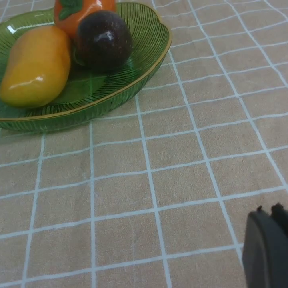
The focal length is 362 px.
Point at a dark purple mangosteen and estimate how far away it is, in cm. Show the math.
Location: (103, 39)
Edges: (75, 45), (131, 38)
Size in pixels = √((131 − 75)² + (45 − 38)²) = 56 px
Physical size ≈ 6.3 cm
Distance from the camera = focal length × physical size / size in pixels = 362 × 6.3 / 56 = 40.7 cm
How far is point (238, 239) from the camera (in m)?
0.24
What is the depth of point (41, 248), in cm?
26.3
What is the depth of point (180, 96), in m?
0.37
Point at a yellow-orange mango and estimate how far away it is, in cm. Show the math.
Location: (36, 66)
Edges: (7, 58), (68, 76)
Size in pixels = √((68 − 7)² + (76 − 58)²) = 64 px
Physical size ≈ 6.5 cm
Distance from the camera = focal length × physical size / size in pixels = 362 × 6.5 / 64 = 36.8 cm
